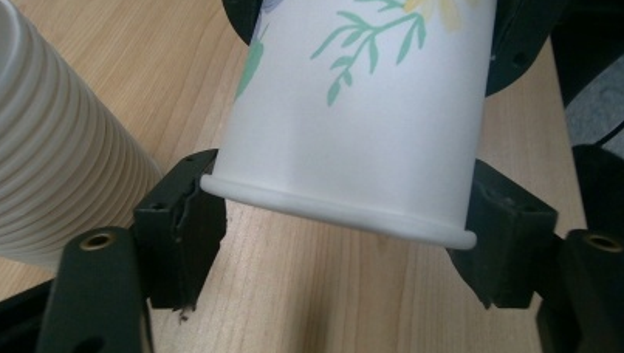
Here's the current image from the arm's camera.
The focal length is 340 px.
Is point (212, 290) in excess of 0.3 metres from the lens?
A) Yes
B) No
B
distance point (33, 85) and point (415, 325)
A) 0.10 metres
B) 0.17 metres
B
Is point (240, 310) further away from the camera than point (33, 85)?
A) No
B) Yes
B
